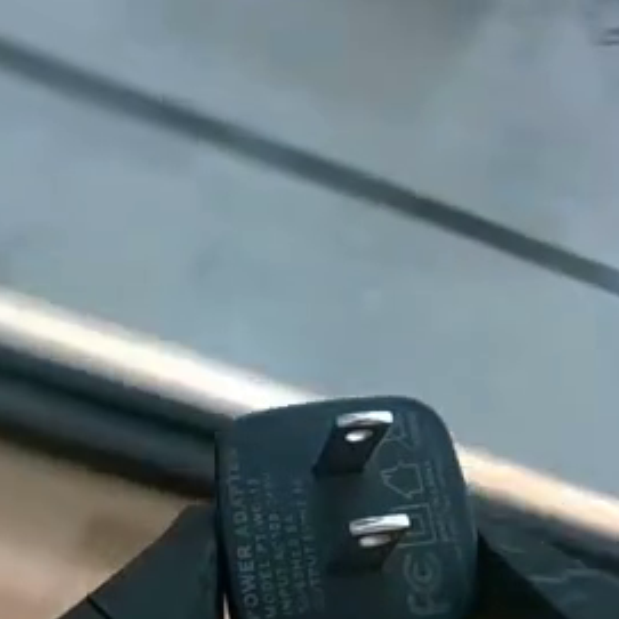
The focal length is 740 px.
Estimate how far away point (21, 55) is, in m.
1.417
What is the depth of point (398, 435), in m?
0.096
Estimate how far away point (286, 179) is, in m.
1.471
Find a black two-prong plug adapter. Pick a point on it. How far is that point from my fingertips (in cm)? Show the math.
Where the fingertips would meet: pixel (344, 540), depth ≈ 11.0 cm
Black two-prong plug adapter: pixel (343, 535), depth ≈ 9.0 cm
Forward = object depth − fingertip depth = 9.0 − 11.0 = -2.0 cm
Right of the fingertips ≈ -0.2 cm
Down from the fingertips ≈ -0.4 cm
Total distance = √(forward² + right² + down²) = √((-2.0)² + (-0.2)² + (-0.4)²) = 2.0 cm
